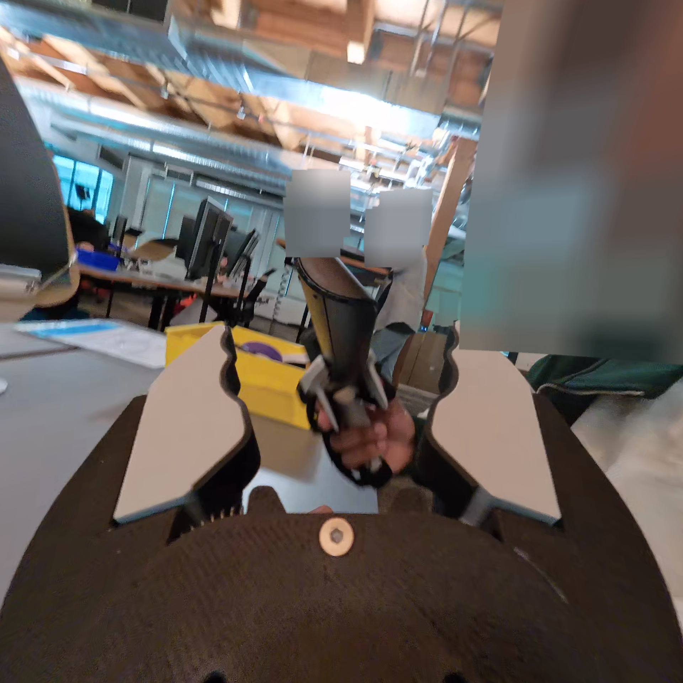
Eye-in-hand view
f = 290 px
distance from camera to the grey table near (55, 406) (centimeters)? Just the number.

35.8

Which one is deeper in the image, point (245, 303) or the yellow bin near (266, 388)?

point (245, 303)

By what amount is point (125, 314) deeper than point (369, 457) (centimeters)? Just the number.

363.1

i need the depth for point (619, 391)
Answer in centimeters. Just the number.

24.4

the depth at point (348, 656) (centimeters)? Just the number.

3.8

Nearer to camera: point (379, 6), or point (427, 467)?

point (427, 467)

